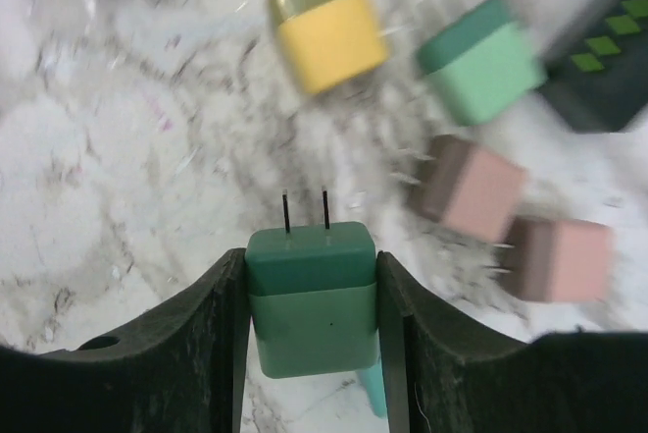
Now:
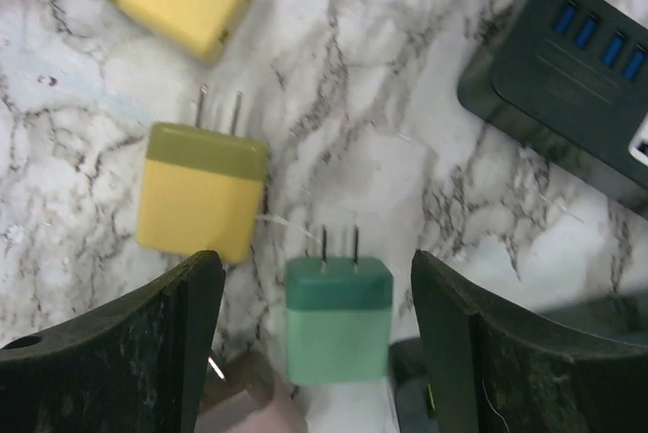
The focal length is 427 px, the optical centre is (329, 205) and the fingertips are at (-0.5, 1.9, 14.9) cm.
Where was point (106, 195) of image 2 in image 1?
[261, 96]
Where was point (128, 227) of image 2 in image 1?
[291, 108]
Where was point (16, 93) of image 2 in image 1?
[160, 66]
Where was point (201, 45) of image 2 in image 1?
out of view
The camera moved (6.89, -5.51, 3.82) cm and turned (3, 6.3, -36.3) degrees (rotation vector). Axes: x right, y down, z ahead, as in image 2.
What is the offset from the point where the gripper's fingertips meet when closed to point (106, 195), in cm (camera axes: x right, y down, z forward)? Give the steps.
Same point in image 1: (261, 96)
Lens distortion: small
Corrected for the turn = (261, 96) rotated by (-3, -6.3, 36.3) degrees = (288, 83)
Disparity in x = 288 - 106 = 182 px
Pixels from centre = 288 - 329 = -41 px
Depth = (focal length * move right - pixels from centre * move ahead) / disparity = (427 * 6.89 - (-41) * 3.82) / 182 = (2942.03 - (-156.62)) / 182 = 3098.65 / 182 = 17.0 cm
Right of the camera = (x - centre x) * depth / focal length = (106 - 329) * 17.0 / 427 = -8.9 cm
Down from the camera = (y - centre y) * depth / focal length = (195 - 205) * 17.0 / 427 = -0.4 cm
Offset = (right, down, depth) - fingertips = (-8.9, -0.4, 17.0) - (-0.5, 1.9, 14.9) = (-8.4, -2.3, 2.1) cm
Between the fingers? no
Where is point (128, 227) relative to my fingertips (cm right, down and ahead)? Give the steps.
Same point in image 1: (291, 108)
Lens distortion: small
Corrected for the turn = (291, 108) rotated by (-3, -6.3, 36.3) degrees = (305, 111)
Disparity in x = 305 - 128 = 177 px
Pixels from centre = 305 - 329 = -24 px
Depth = (focal length * move right - pixels from centre * move ahead) / disparity = (427 * 6.89 - (-24) * 3.82) / 177 = (2942.03 - (-91.68)) / 177 = 3033.71 / 177 = 17.1 cm
Right of the camera = (x - centre x) * depth / focal length = (128 - 329) * 17.1 / 427 = -8.0 cm
Down from the camera = (y - centre y) * depth / focal length = (227 - 205) * 17.1 / 427 = 0.9 cm
Offset = (right, down, depth) - fingertips = (-8.0, 0.9, 17.1) - (-0.5, 1.9, 14.9) = (-7.5, -1.0, 2.2) cm
Between the fingers? no
